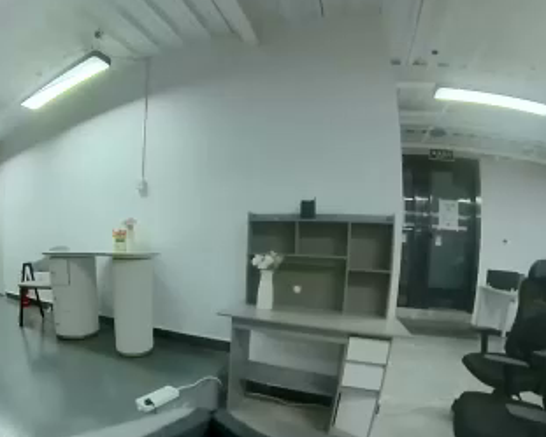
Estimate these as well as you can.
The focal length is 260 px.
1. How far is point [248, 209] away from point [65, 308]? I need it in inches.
Around 68.5 inches
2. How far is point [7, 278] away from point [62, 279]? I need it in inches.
Around 92.3 inches
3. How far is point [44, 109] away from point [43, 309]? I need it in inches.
Around 106.9 inches
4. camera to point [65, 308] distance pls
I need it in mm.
Around 1686 millimeters
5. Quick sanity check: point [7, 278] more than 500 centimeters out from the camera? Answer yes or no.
No
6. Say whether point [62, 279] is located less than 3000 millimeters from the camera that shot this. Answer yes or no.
Yes
